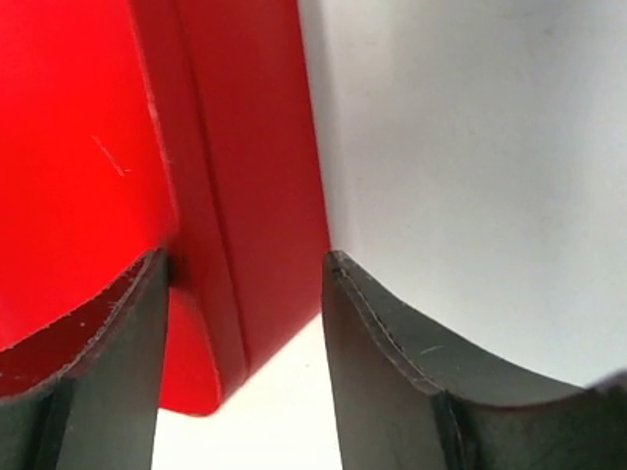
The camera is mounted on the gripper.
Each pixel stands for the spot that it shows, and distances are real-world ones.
distance from the spot at pixel (179,38) to the spot at pixel (30,24)	39 mm
sensor-to-spot at pixel (89,42) distance	129 mm
the spot at pixel (5,89) to the spot at pixel (269,330) straight line	94 mm
estimated 3D distance, the spot at pixel (319,103) to the spot at pixel (89,42)	75 mm
the spot at pixel (269,330) observed depth	164 mm
extra camera distance the spot at pixel (319,103) compared to the spot at pixel (450,33)	24 mm
